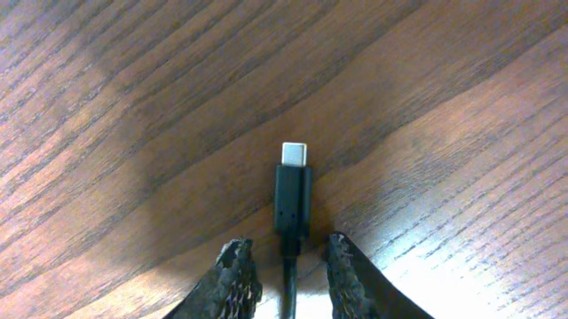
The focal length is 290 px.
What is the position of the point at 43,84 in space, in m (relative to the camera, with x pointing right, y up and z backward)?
(-0.081, 0.025, -0.097)

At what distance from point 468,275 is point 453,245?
0.037 ft

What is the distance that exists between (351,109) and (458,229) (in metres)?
0.052

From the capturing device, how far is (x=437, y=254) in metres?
0.093

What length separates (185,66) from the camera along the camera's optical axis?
0.092m

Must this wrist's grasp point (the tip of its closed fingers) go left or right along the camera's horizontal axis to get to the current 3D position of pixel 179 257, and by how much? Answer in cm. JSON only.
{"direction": "left", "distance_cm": 3.5}

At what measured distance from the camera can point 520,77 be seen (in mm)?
85

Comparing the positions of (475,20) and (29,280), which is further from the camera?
(29,280)

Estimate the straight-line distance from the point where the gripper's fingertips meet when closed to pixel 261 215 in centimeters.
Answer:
1.7

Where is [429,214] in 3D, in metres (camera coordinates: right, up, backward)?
(0.048, -0.018, -0.092)

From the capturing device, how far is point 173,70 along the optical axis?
93 mm

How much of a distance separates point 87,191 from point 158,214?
27 millimetres

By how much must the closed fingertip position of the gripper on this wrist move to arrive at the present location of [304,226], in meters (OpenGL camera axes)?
(0.008, 0.013, 0.003)

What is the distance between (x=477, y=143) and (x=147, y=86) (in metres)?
0.106

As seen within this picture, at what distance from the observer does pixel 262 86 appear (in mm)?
91

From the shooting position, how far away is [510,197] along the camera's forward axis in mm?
90

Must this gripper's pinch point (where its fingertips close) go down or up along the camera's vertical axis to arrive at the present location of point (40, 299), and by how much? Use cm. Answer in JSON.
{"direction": "down", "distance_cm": 1.8}

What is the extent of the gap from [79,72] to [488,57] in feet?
0.425

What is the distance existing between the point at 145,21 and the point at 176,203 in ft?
0.197

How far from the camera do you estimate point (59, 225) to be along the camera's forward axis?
10.3cm

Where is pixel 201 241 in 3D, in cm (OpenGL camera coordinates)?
(-2.7, -2.9, -9.9)

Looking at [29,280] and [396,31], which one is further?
[29,280]

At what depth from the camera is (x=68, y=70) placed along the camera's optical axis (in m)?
0.096

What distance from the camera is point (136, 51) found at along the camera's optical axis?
9.3 centimetres
